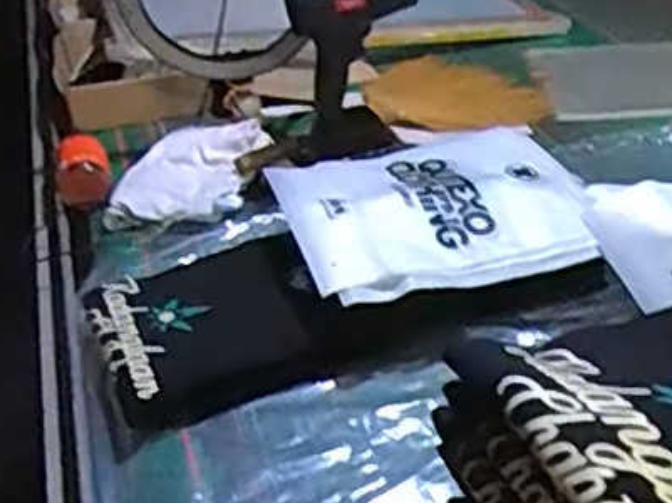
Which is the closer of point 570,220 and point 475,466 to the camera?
point 475,466

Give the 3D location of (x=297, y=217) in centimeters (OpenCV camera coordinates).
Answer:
(-4.1, -3.7, 104.9)

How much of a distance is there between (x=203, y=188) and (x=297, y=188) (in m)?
0.181

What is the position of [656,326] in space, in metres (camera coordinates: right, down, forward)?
(0.180, 0.042, 0.545)

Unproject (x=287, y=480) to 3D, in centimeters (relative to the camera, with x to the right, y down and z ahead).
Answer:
(-4.0, 19.1, 84.5)

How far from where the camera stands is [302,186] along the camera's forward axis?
1095mm

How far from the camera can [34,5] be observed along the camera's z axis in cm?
217.2

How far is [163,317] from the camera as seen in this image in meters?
1.006

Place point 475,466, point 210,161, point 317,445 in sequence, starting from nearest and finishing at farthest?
1. point 475,466
2. point 317,445
3. point 210,161

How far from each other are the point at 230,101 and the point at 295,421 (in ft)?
2.100

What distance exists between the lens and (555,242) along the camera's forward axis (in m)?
0.990

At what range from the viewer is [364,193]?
1062 mm

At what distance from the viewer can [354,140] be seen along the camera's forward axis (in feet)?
4.184

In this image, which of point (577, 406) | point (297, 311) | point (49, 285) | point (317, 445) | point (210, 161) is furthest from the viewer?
point (210, 161)

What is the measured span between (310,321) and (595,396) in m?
0.523

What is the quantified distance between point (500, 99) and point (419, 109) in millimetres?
129

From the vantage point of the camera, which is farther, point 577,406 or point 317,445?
point 317,445

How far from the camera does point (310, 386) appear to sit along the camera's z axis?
0.932 meters

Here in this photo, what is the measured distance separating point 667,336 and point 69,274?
81.6cm

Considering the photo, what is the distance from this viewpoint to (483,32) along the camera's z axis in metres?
1.736

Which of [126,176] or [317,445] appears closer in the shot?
[317,445]

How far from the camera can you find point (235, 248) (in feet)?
3.775

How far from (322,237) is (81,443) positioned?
0.982 feet
